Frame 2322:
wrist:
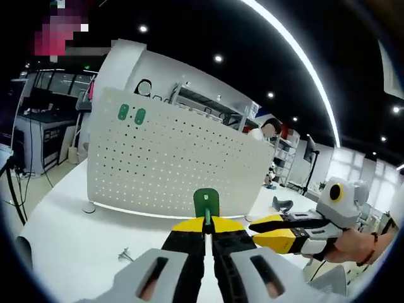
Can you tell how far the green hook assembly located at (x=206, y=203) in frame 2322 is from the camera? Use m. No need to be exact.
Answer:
0.12
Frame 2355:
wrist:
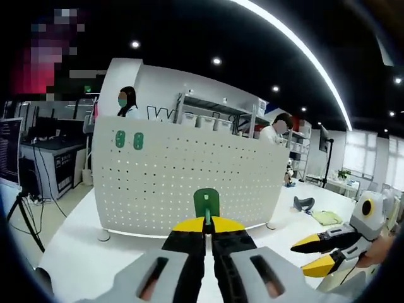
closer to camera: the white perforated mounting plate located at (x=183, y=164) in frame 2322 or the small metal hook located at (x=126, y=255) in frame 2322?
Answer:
small metal hook
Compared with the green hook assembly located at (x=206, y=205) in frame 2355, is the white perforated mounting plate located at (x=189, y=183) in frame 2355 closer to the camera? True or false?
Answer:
false
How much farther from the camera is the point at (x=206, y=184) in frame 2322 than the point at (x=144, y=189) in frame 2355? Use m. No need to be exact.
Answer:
0.13
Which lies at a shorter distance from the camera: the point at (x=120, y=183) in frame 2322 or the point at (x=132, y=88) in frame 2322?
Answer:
point at (x=120, y=183) in frame 2322
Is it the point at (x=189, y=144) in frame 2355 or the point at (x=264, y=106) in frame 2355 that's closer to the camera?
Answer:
point at (x=189, y=144) in frame 2355
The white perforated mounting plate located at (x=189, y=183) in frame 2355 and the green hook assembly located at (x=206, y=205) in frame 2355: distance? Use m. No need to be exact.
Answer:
0.26
